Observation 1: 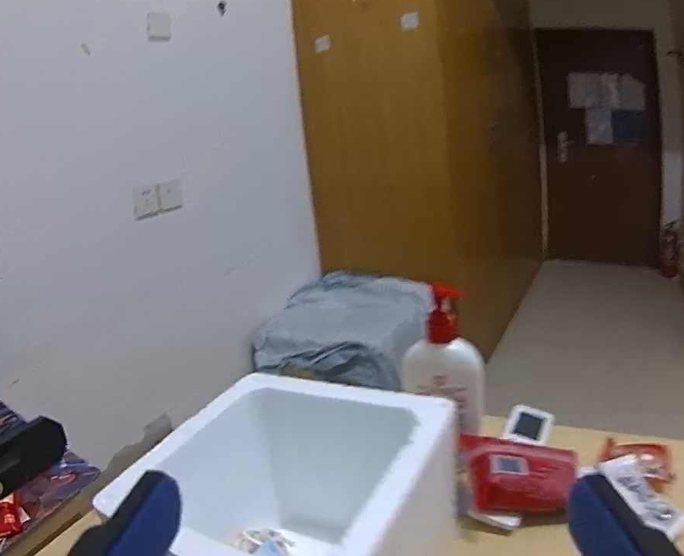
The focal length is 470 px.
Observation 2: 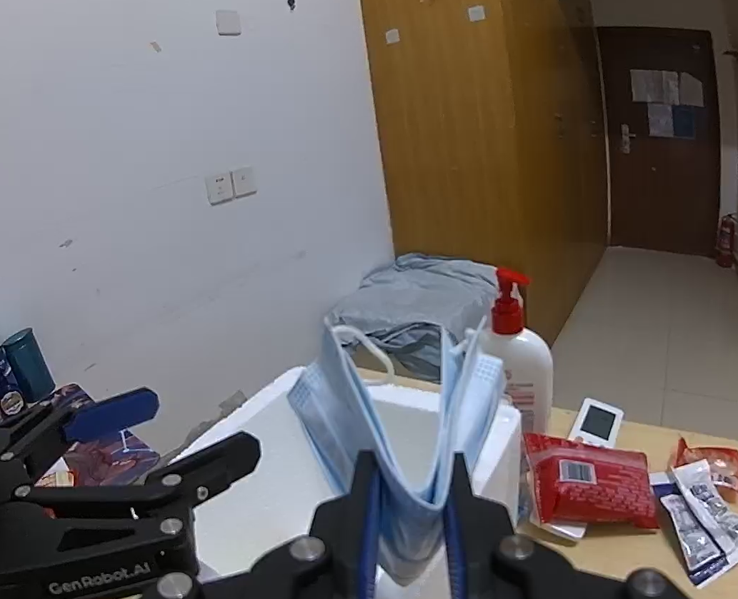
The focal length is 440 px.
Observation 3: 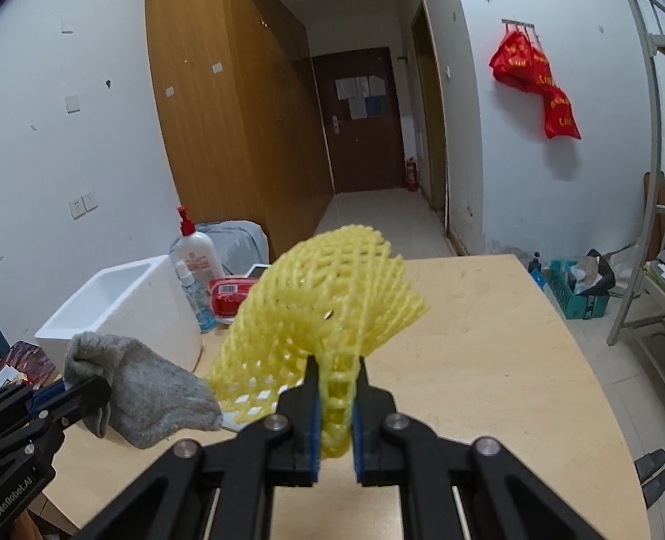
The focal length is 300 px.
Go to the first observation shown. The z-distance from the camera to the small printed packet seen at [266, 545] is 0.31m.
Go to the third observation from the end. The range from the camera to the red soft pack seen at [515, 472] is 0.36m.
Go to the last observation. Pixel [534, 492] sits 0.04m from the camera.
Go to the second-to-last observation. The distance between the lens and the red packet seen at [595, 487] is 0.28m.
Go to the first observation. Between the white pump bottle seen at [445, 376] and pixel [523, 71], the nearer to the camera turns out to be the white pump bottle seen at [445, 376].
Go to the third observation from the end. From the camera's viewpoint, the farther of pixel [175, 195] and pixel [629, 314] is pixel [629, 314].
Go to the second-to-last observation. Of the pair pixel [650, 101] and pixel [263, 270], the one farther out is pixel [650, 101].
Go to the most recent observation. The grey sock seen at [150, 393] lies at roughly 0.15m from the camera.
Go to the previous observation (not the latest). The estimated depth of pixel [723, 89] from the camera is 2.38m.
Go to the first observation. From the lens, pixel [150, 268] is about 1.25m away.
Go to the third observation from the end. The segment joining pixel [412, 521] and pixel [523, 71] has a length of 3.35m.
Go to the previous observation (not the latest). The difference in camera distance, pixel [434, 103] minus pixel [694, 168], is -1.27m.
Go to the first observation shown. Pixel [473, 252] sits 1.89m from the camera.
